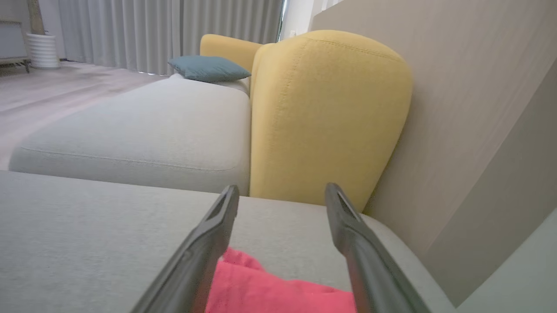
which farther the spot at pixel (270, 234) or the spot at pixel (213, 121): the spot at pixel (213, 121)
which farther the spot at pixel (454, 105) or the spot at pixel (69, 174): the spot at pixel (69, 174)
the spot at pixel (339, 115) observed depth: 0.422 m
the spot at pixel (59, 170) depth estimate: 0.457 m
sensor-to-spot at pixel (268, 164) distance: 0.484 m
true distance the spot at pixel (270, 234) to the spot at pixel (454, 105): 0.403 m
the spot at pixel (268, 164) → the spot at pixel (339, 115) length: 0.182 m
